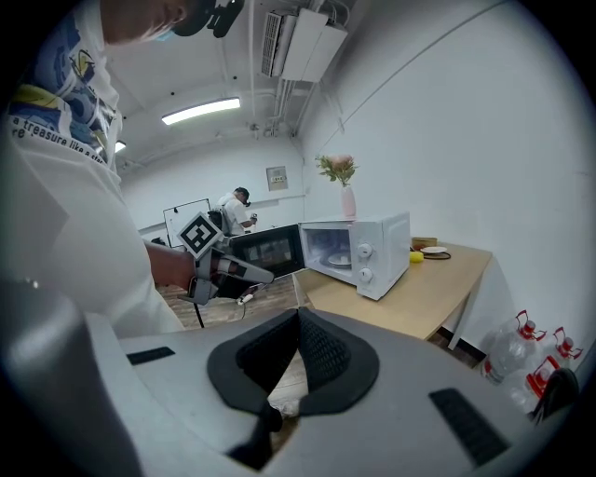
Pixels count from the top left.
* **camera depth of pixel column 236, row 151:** 274 centimeters
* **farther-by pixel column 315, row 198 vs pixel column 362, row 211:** 132 centimeters
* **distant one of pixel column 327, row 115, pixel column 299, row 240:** pixel column 327, row 115
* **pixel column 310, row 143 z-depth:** 253 centimeters
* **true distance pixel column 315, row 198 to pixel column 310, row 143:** 115 centimeters
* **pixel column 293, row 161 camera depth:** 313 centimeters
